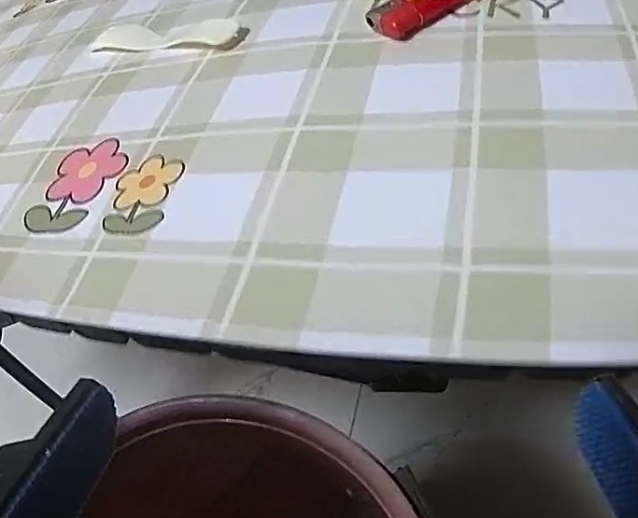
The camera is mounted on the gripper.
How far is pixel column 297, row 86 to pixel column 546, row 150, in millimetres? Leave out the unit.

107

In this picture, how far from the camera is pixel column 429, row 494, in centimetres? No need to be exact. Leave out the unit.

58

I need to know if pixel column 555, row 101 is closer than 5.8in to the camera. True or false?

False

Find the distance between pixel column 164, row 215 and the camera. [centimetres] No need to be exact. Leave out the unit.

20

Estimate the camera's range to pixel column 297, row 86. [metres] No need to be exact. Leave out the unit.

0.23

